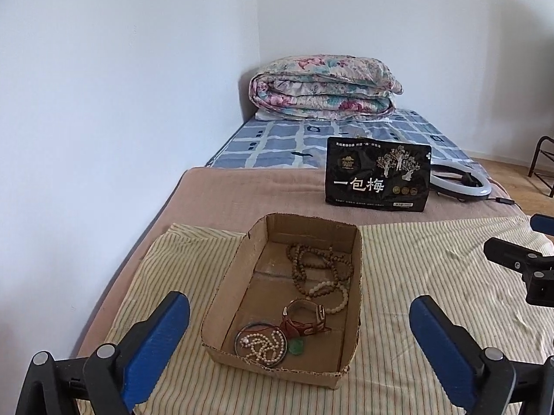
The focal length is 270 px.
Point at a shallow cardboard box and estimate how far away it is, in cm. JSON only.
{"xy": [227, 289], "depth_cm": 34.2}
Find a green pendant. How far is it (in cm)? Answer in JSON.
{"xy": [295, 348], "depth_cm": 31.1}
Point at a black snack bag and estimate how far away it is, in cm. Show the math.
Pixel: (379, 180)
Endpoints: (373, 209), (380, 140)
Span in the image = √((380 - 373)² + (209 - 140)²) = 69 px
True span ≈ 15.1 cm
Distance from the camera = focal length × true span / span in the image = 270 × 15.1 / 69 = 59.1 cm
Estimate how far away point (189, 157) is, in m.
0.733
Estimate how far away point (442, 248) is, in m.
0.461
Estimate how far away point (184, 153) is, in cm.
69.7
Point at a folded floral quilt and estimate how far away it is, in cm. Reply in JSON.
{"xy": [322, 85], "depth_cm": 114.9}
